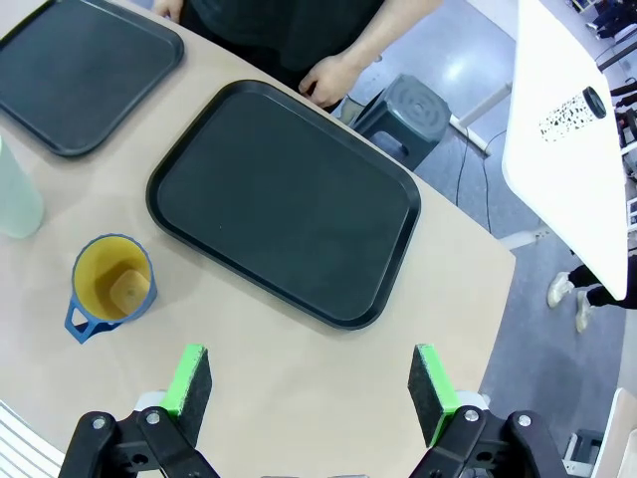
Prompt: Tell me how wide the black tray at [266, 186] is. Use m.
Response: About 0.346m across.

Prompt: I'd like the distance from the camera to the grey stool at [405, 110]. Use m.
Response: Somewhere near 1.236m.

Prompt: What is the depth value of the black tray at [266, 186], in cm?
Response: 47.1cm, roughly.

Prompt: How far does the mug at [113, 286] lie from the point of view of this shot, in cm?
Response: Roughly 37.2cm.

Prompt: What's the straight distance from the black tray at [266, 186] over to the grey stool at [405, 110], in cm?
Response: Roughly 95.7cm.

